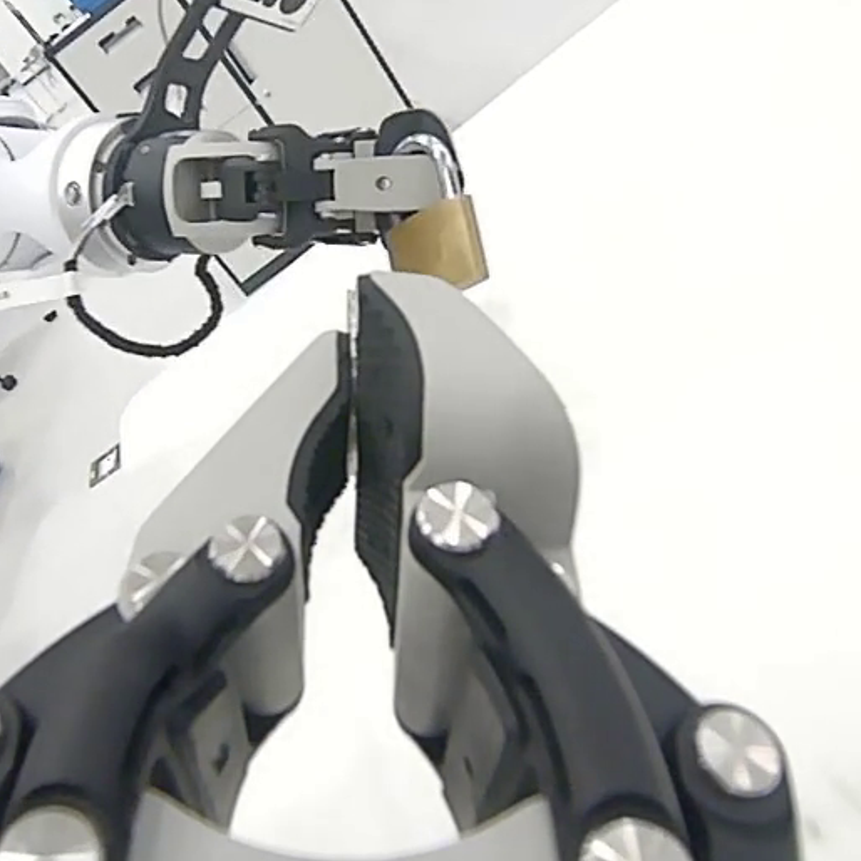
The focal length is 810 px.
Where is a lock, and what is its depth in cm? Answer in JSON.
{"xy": [441, 238], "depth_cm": 31.7}
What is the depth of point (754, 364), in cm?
32.8
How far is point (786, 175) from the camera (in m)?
0.39
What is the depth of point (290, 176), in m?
0.32
